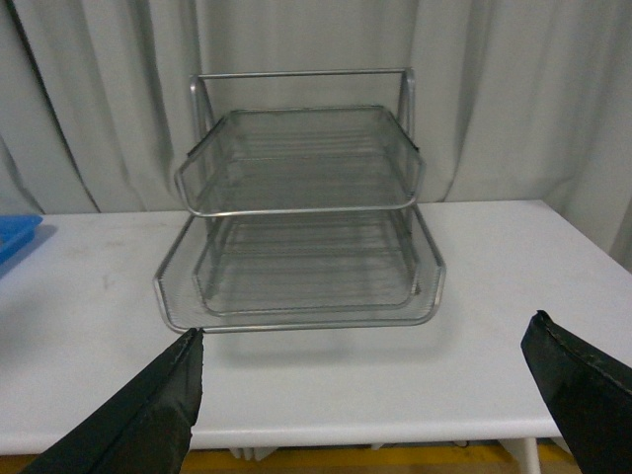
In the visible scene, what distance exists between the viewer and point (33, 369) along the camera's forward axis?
43.9 cm

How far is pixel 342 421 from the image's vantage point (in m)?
0.373

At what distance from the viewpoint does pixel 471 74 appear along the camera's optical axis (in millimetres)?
617

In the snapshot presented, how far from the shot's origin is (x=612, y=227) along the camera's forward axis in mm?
684

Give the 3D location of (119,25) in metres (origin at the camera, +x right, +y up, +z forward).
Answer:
(-0.279, 0.308, 0.553)

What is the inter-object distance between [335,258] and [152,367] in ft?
1.648

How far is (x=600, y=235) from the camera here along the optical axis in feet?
2.305

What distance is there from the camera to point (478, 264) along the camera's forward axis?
1.936ft

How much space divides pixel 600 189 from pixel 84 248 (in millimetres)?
910

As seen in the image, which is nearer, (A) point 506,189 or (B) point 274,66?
(B) point 274,66

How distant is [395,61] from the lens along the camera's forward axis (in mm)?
607

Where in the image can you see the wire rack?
(295,208)

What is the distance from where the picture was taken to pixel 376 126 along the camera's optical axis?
661mm

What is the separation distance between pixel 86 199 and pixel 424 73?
64.3 centimetres

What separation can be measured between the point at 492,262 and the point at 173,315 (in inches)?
18.17

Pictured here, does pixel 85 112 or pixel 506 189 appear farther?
pixel 506 189

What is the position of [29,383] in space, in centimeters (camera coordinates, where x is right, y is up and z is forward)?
(-31.2, -15.4, 42.3)

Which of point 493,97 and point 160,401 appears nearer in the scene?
point 160,401
